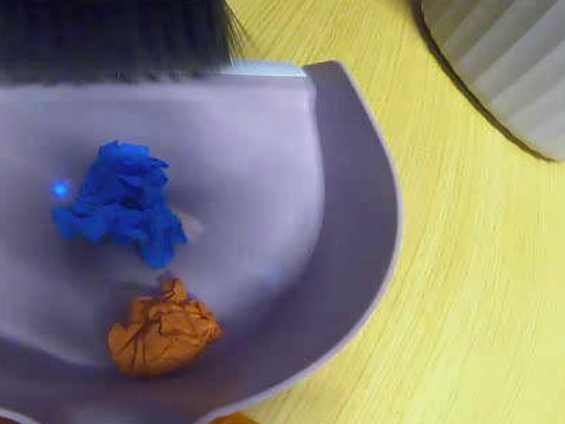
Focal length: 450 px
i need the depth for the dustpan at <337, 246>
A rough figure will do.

16 centimeters

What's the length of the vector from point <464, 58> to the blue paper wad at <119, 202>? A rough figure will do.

24 centimeters

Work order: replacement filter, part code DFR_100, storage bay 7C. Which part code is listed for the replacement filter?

DFR_100

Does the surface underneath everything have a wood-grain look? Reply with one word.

Yes

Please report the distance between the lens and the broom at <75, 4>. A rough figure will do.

13 centimeters

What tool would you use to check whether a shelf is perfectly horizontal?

A spirit level

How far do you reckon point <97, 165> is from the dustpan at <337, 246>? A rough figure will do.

10 centimeters

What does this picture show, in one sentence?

It shows two crumpled wads, one blue and one orange, in a lilac dustpan with dark broom bristles above them.

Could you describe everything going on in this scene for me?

A lilac dustpan rests on a yellowish wood-grain surface, holding a crumpled blue wad and a crumpled orange one. Dark bristles of a broom reach in at the top left. A pale ribbed container stands at the top right, and a bit of something orange shows at the bottom edge.

